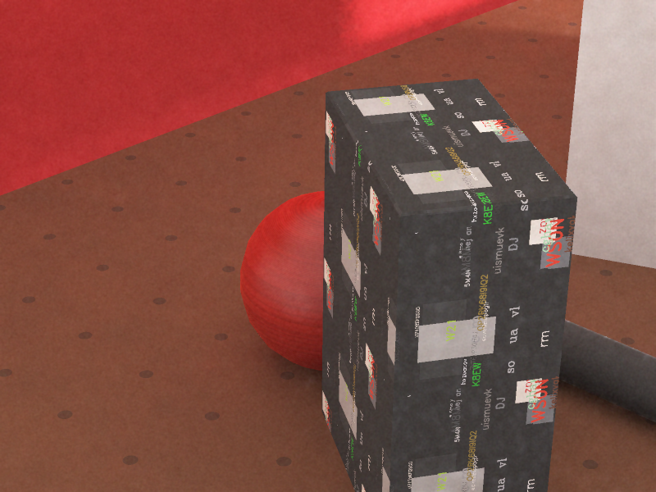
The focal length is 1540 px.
[request] What distance separates the box at <441, 290> from the camera?
[A] 189.5 cm
[B] 98.3 cm
[C] 26.4 cm
[D] 51.0 cm
[reply] [D] 51.0 cm
[request] The spot at pixel <292, 306> is how far from the camera?
[A] 108.6 cm
[B] 63.6 cm
[reply] [B] 63.6 cm
[request] Depth to the spot at pixel <19, 115>, please.
[A] 88.6 cm
[B] 20.9 cm
[C] 43.0 cm
[D] 10.2 cm
[reply] [A] 88.6 cm
[request] From where this photo was taken, how far away is the spot at pixel <446, 219>?
[A] 88.0 cm
[B] 15.8 cm
[C] 49.7 cm
[D] 28.0 cm
[reply] [C] 49.7 cm
[request] Is the spot at pixel <275, 194> farther from the camera than the spot at pixel <365, 403>, or is it the other way around?
[A] the spot at pixel <275, 194>
[B] the spot at pixel <365, 403>
[reply] [A] the spot at pixel <275, 194>
[request] How much is the distance from the spot at pixel <284, 113> to the box at <441, 290>?
[A] 191.5 cm
[B] 89.9 cm
[C] 42.2 cm
[reply] [C] 42.2 cm
